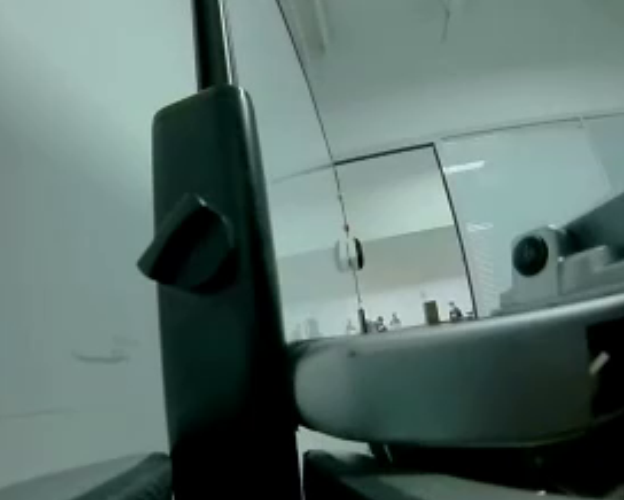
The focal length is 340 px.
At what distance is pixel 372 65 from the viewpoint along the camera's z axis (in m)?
2.511

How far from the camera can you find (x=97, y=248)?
436 mm

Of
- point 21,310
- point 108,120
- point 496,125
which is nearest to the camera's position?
point 21,310

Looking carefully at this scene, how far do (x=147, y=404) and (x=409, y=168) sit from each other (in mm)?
2407

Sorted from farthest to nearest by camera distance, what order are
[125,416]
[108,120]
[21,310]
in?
[108,120] → [125,416] → [21,310]

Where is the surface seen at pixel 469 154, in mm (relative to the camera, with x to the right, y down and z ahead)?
(1055, -635, 2287)

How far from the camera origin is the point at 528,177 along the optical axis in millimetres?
2207

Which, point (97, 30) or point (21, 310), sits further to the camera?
point (97, 30)

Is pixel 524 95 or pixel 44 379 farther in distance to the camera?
pixel 524 95

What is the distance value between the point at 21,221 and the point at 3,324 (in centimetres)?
12.8

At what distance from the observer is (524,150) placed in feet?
7.362

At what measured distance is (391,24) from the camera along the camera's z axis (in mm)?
2557

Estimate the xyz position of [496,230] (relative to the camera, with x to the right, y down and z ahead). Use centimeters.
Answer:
(117.6, -13.4, 217.2)

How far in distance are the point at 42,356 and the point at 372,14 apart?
2.963m

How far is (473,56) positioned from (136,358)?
2.947 meters

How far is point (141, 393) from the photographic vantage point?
0.448 meters

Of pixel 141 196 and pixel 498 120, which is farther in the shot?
pixel 498 120

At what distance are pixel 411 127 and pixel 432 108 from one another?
213 mm

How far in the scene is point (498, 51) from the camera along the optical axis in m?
2.405

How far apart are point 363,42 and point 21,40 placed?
8.839ft

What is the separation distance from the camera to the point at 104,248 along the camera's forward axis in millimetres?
450

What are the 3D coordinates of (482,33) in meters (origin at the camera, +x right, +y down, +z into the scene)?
(1.365, -1.661, 2.446)

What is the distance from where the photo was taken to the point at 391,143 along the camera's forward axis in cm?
234.5
